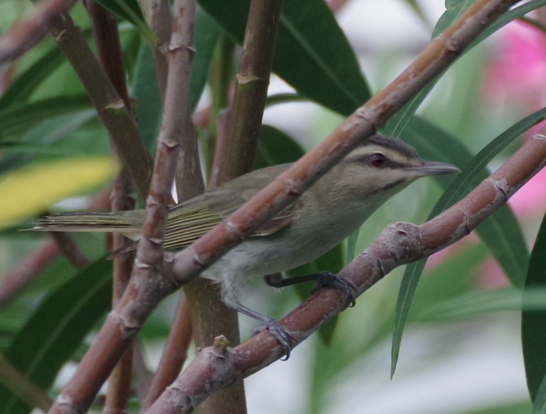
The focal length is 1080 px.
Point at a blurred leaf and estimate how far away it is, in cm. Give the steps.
Location: (458, 187)
Edges: (393, 373), (517, 122)
Size in the image = √((517 − 393)² + (373 − 122)²) = 280 px
Physical size ≈ 9.8 cm
Depth = focal length × physical size ÷ size in the image = 1080 × 9.8 ÷ 280 = 37.8 cm
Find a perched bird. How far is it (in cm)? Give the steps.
Location: (288, 226)
Edges: (32, 229), (458, 170)
Size in the image = √((458 − 32)² + (229 − 170)²) = 430 px
Physical size ≈ 15.8 cm
Depth = focal length × physical size ÷ size in the image = 1080 × 15.8 ÷ 430 = 39.7 cm
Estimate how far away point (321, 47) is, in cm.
37.1
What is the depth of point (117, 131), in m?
0.309
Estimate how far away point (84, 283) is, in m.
0.399
